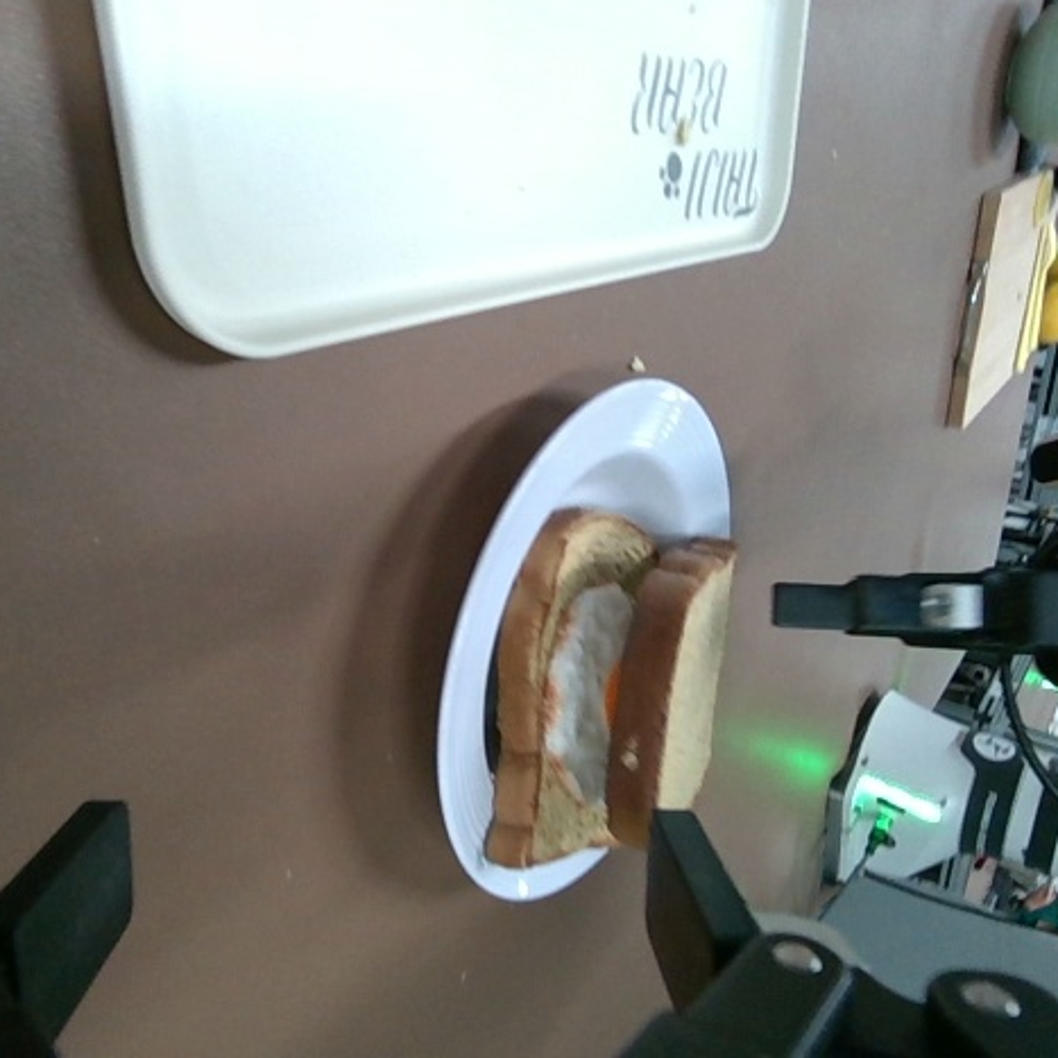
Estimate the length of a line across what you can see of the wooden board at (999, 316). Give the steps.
Actual size ~ 24.1 cm
Opposite edges: (985, 406), (1022, 181)
Size in pixels = sqrt((1022 - 985)**2 + (406 - 181)**2) = 228 px
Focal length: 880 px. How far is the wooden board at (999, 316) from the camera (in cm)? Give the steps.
Distance = focal length * actual size / size in pixels = 880 * 24.1 / 228 = 93.0 cm
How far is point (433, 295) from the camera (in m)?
0.28
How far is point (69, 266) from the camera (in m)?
0.20
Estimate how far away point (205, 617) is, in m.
0.25
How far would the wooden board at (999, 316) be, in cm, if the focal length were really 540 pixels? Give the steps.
Distance = focal length * actual size / size in pixels = 540 * 24.1 / 228 = 57.1 cm
